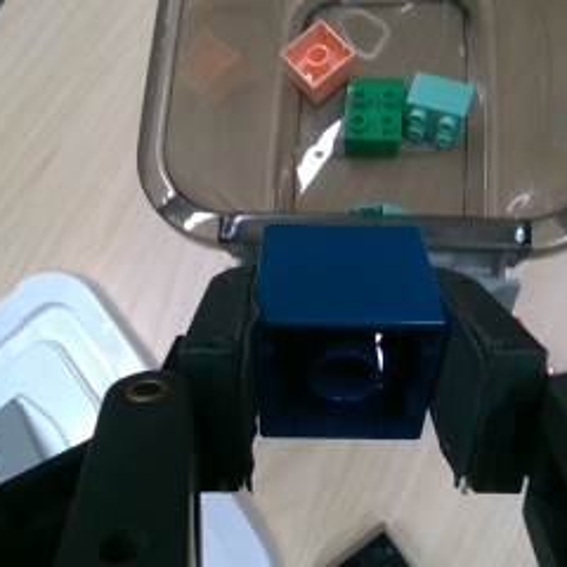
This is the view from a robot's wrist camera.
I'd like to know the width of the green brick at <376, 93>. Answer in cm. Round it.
The green brick at <376, 93>: about 3 cm.
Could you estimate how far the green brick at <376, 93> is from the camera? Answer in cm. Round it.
29 cm, roughly.
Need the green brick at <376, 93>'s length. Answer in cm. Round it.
Maybe 4 cm.
